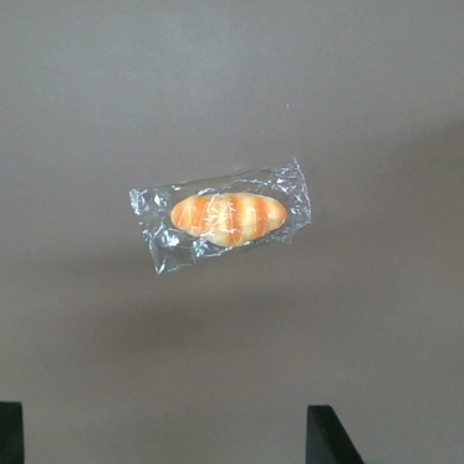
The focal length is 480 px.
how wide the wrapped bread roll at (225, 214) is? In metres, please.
0.063 metres
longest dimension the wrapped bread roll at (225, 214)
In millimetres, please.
136 millimetres
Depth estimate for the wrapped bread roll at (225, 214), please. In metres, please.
0.557 metres
